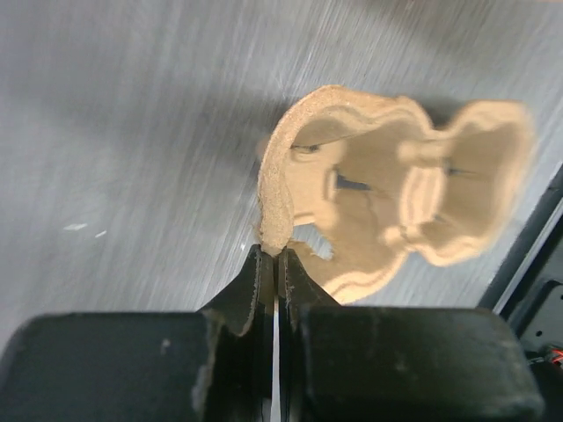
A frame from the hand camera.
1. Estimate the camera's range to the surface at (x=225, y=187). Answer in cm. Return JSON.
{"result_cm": 24.7}
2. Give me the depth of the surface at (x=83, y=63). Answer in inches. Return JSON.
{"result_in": 8.4}
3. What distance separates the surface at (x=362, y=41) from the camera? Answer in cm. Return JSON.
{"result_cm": 23.1}
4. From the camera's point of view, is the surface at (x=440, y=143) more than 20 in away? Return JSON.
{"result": false}
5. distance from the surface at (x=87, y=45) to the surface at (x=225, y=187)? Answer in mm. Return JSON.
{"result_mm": 122}
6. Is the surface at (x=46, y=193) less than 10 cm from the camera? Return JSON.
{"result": false}
